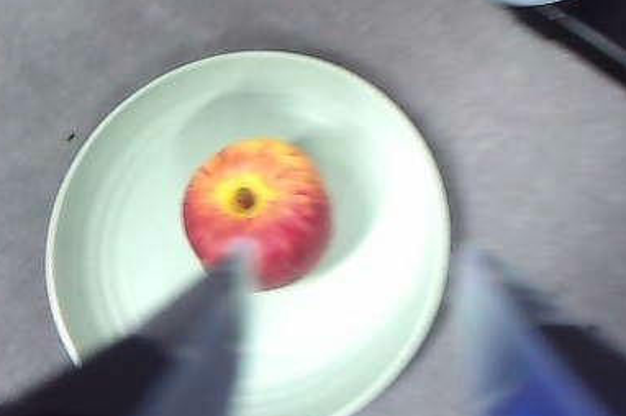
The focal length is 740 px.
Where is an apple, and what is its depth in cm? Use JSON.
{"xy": [256, 192], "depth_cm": 33.2}
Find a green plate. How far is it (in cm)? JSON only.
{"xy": [330, 339], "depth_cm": 37.4}
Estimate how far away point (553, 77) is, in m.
0.422
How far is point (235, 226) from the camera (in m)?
0.328
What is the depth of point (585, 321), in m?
0.378
